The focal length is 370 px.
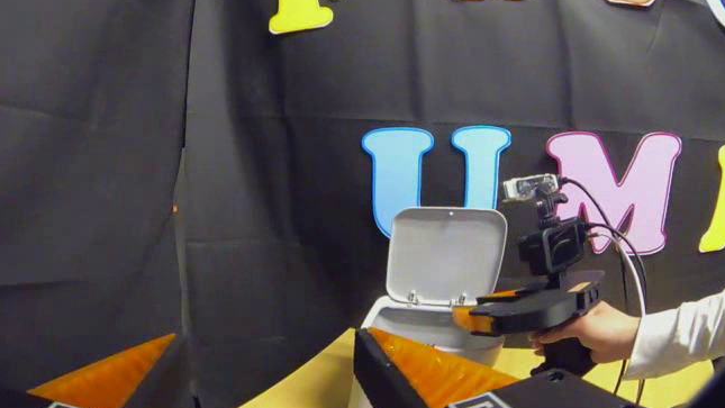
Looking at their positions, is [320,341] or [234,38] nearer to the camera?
[234,38]

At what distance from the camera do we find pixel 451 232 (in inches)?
23.38

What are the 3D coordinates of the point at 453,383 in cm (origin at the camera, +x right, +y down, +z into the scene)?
(3.3, 6.5, 9.9)

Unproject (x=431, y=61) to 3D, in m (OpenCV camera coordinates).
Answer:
(0.170, -0.351, 0.745)

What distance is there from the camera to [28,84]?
397 mm

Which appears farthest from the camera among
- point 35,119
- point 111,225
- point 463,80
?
point 463,80

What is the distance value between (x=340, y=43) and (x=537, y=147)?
21.08 inches

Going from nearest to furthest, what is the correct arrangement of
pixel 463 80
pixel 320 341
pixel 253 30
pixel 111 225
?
pixel 111 225 → pixel 463 80 → pixel 253 30 → pixel 320 341

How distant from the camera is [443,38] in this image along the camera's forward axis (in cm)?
72.7

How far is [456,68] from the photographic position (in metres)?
0.73

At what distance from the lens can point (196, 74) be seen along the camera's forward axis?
0.82 metres

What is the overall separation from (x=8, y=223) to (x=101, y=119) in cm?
32.3

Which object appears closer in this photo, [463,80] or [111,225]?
[111,225]

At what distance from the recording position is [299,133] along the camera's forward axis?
2.803 ft

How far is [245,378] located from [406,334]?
662 mm

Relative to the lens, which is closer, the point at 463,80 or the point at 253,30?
the point at 463,80

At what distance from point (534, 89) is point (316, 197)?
59.8cm

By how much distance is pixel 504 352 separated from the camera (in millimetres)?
876

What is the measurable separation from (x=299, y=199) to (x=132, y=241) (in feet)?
1.42

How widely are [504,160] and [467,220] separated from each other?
255mm

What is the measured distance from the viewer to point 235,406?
1.01 m

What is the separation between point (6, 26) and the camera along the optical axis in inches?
12.34

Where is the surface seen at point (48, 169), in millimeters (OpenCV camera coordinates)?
(-564, -52, 471)
